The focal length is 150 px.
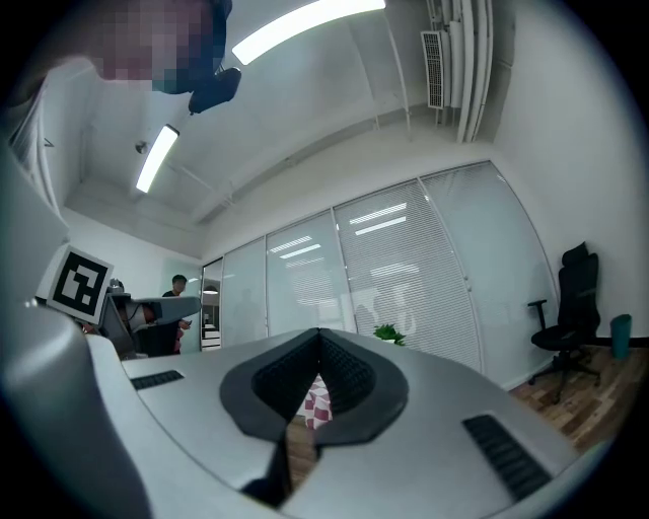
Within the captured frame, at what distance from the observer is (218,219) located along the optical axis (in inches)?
127.60

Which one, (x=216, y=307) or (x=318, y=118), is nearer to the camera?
(x=318, y=118)

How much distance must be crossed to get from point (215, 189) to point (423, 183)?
11.562ft

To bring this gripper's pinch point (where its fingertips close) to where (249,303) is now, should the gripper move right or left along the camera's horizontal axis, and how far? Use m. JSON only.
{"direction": "left", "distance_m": 1.066}

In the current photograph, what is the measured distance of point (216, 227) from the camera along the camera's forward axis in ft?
10.423

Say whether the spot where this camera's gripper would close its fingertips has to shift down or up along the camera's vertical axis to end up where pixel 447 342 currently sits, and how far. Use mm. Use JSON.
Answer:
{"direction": "down", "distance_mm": 684}

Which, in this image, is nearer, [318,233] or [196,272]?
[318,233]

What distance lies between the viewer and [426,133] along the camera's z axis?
1606mm

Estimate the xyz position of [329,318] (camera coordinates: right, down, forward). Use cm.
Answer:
(4.6, 64.3, 152.1)

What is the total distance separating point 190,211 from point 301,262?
3343 millimetres

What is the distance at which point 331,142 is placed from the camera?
2220 millimetres

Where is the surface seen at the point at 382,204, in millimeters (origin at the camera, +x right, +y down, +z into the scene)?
(665, -602, 1639)

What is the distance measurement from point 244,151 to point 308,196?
1.373 meters

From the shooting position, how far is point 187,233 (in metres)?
3.023

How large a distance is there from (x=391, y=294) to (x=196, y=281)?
3.786 m

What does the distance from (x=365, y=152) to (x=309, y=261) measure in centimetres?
175.6

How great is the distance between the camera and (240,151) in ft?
6.696

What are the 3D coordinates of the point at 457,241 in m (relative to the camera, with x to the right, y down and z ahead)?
(1.274, -0.144, 1.190)

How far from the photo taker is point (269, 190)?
2.624 metres

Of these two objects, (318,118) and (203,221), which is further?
(203,221)

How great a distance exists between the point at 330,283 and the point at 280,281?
0.692 metres

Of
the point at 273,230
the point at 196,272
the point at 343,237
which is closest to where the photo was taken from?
the point at 343,237

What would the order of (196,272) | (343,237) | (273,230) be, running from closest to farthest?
(343,237), (273,230), (196,272)

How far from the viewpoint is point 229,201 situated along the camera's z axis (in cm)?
263.7

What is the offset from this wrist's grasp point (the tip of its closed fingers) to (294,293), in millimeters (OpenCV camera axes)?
(-351, 386, 1675)

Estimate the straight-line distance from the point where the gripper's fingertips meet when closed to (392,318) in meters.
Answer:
1.423

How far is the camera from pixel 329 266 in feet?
5.572
